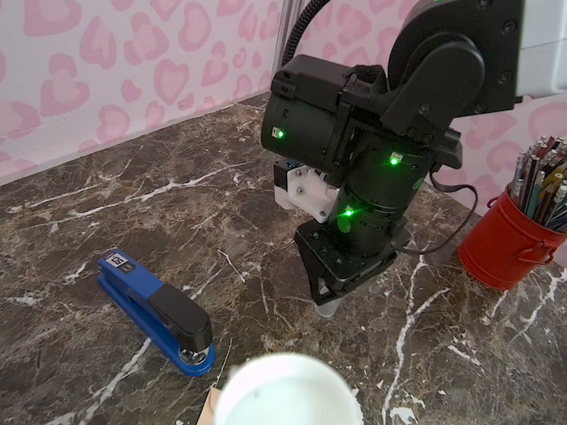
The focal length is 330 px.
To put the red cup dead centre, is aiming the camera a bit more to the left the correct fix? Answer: no
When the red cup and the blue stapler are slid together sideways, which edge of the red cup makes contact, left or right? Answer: left
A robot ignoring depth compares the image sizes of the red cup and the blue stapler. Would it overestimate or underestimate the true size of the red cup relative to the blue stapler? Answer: underestimate
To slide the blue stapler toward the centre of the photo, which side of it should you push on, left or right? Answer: left
